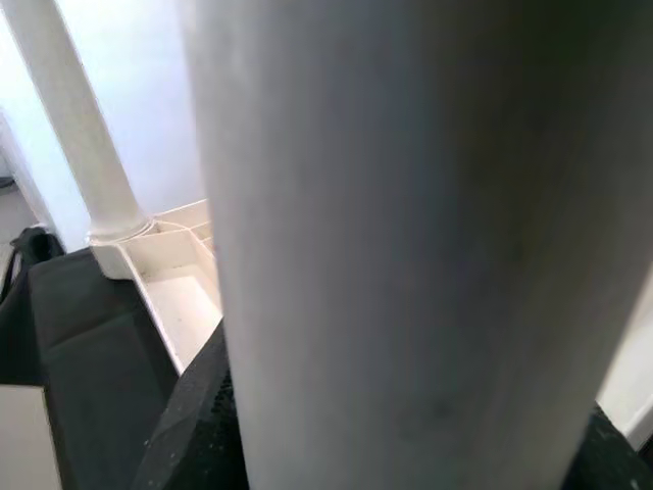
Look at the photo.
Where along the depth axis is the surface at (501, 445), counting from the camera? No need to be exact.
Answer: 2 inches
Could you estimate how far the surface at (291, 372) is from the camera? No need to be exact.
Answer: 2 inches
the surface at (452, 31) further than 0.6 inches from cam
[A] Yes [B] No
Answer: [A]
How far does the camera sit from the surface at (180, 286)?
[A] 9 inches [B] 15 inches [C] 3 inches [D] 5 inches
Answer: [B]
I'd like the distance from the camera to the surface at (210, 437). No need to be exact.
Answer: 2 inches
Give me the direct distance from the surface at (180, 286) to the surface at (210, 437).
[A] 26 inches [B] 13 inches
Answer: [B]
